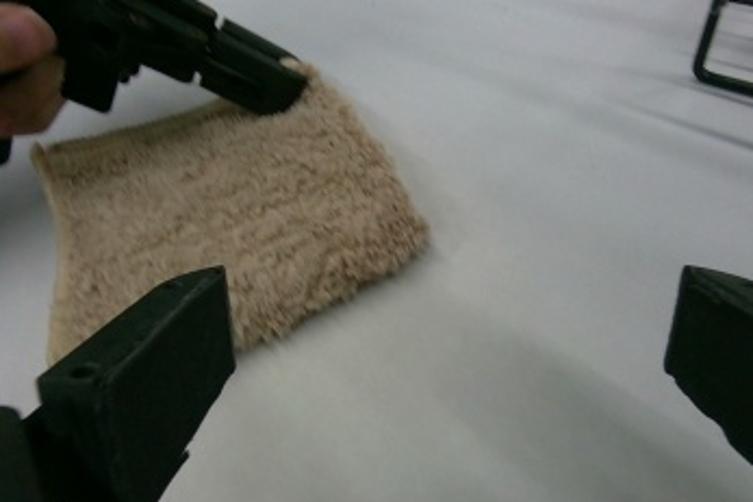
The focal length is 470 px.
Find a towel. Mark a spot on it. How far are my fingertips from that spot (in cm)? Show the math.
Where the fingertips would meet: pixel (442, 279), depth ≈ 11.2 cm
Towel: pixel (228, 220), depth ≈ 17.4 cm
Forward = object depth - fingertip depth = 17.4 - 11.2 = 6.2 cm
Right of the fingertips ≈ -7.4 cm
Down from the fingertips ≈ -1.8 cm
Total distance = √(forward² + right² + down²) = √(6.2² + (-7.4)² + (-1.8)²) = 9.8 cm
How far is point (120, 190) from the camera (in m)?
0.194
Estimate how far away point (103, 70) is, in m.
0.173
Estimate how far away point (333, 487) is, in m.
0.129
